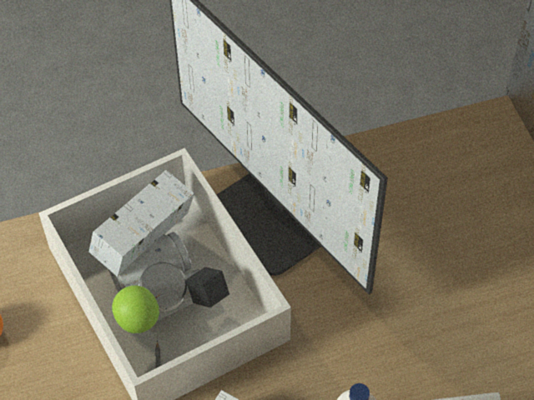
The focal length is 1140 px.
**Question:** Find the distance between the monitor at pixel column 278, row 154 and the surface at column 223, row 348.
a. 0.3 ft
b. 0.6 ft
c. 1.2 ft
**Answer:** c. 1.2 ft

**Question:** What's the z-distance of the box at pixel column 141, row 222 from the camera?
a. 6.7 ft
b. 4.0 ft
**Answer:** a. 6.7 ft

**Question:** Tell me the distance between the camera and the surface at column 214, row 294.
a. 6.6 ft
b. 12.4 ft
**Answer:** a. 6.6 ft

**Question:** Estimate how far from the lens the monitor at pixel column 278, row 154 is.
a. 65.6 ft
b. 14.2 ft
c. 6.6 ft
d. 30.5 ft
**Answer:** c. 6.6 ft

